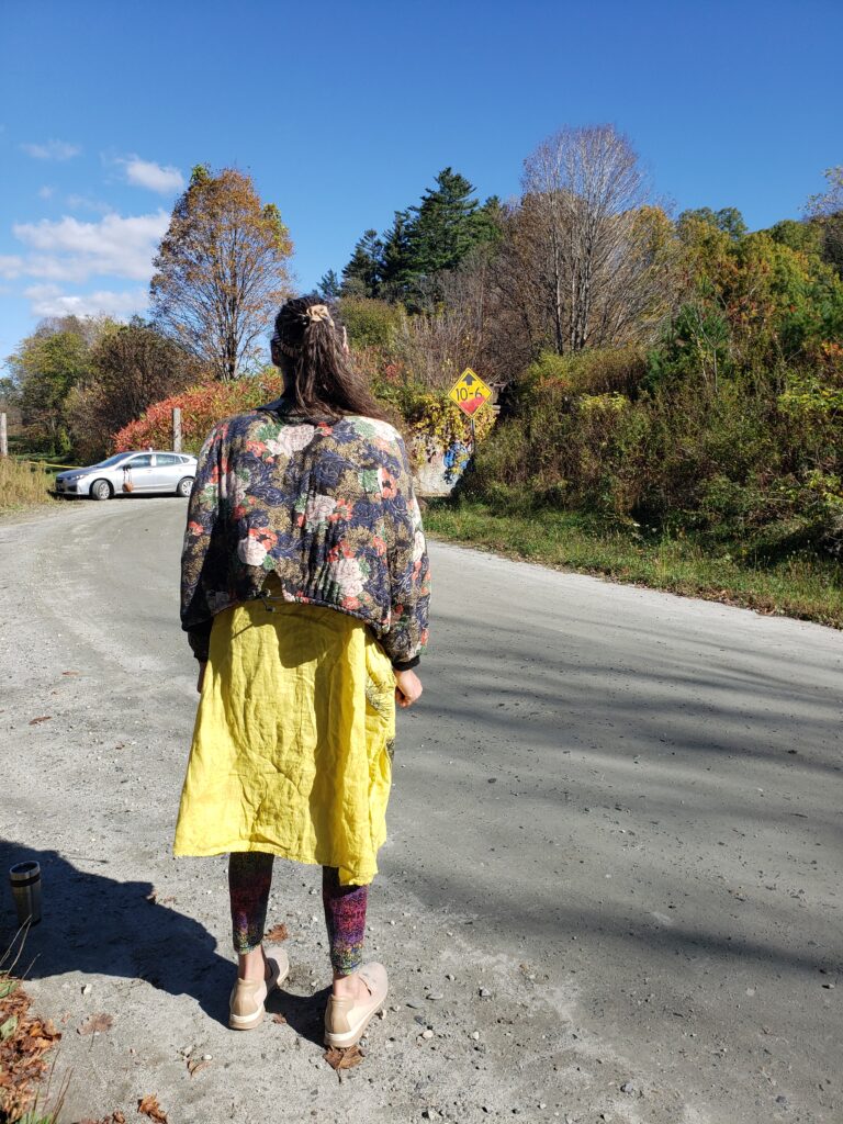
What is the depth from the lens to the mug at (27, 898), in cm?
242.8
